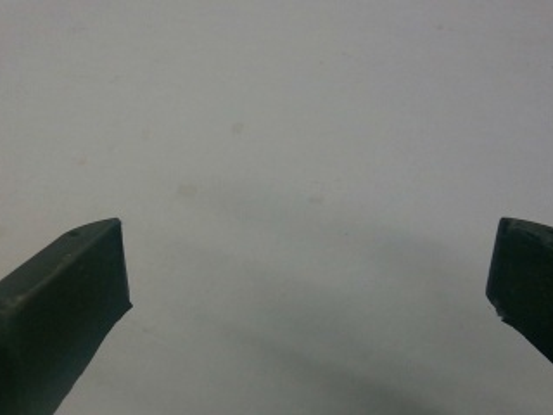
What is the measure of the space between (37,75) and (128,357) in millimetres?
196

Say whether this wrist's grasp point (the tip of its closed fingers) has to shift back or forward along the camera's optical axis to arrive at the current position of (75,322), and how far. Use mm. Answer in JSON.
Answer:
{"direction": "back", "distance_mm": 43}

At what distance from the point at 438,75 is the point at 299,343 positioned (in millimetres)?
158

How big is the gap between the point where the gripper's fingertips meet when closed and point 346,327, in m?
0.045

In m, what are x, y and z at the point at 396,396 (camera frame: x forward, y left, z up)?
(0.120, -0.038, -0.061)

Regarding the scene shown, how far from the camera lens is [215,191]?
17.1cm

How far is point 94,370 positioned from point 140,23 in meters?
0.225

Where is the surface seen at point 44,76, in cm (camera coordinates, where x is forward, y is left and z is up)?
(23.0, 14.5, 8.1)

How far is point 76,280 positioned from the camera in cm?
6.9

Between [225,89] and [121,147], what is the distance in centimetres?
6.4

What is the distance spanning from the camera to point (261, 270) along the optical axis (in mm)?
148

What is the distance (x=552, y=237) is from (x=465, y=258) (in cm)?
6.7

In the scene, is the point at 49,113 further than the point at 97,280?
Yes

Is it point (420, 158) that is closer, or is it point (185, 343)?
point (185, 343)

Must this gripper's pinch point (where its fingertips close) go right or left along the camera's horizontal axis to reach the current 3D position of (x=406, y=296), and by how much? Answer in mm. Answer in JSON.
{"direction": "right", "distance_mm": 41}

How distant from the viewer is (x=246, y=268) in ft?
0.488

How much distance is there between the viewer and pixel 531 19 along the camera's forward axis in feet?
0.724

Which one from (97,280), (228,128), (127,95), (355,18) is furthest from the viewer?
(355,18)

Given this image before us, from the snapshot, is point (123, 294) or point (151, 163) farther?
point (151, 163)

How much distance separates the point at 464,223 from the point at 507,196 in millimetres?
24

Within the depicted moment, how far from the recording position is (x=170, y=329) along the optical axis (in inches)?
5.41

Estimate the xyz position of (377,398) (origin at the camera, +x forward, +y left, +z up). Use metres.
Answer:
(0.120, -0.032, -0.061)

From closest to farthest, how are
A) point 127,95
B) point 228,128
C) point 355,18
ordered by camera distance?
point 228,128 < point 127,95 < point 355,18

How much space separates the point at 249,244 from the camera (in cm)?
15.4

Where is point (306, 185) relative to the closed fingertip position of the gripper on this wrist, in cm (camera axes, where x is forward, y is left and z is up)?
(5.6, -0.6, 1.6)

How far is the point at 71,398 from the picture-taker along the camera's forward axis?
0.126m

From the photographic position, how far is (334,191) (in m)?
0.166
